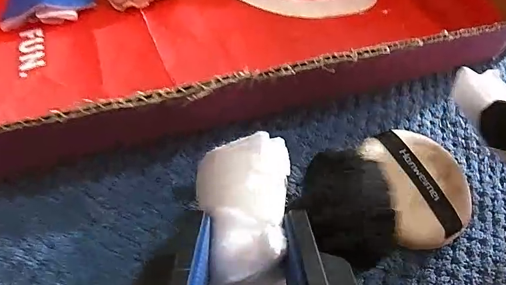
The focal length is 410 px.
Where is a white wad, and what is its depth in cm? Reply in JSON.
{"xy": [245, 207], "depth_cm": 11.7}
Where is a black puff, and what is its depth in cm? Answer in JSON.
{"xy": [349, 203], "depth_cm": 12.3}
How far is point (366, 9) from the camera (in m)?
0.243
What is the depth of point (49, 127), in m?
0.112
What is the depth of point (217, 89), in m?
0.129
